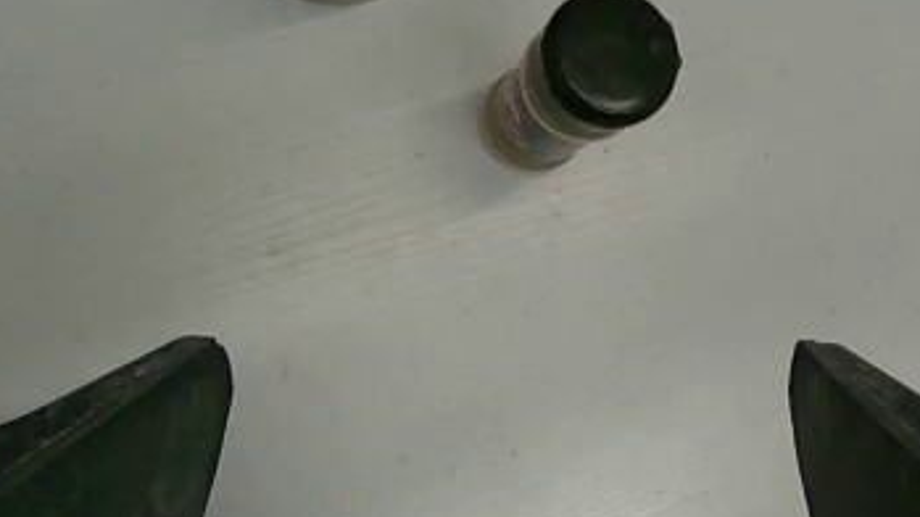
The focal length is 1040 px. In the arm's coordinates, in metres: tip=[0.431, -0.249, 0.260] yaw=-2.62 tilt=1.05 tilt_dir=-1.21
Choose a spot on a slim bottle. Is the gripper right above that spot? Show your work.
Slim bottle: pixel (583, 75)
Where the gripper would land: (355, 384)
Offset right in the image ≈ 0.050 m
Offset up in the image ≈ 0.085 m
Image right, in the arm's axes = (cos(yaw), sin(yaw)) = (cos(-2.62), sin(-2.62)) = (-0.867, -0.498)
Image up, in the arm's axes = (-sin(yaw), cos(yaw)) = (0.498, -0.867)
Move = offset right × image right + offset up × image up = 0.050 × (-0.867, -0.498) + 0.085 × (0.498, -0.867) = (-0.001, -0.099) m
Target = tip + move = (0.431, -0.249) + (-0.001, -0.099) = (0.430, -0.348) m
Length of the move = √((-0.001)² + (-0.099)²) = 0.099 m
Lined up (within 0.02 m)? 0.099 ≥ 0.02, so no
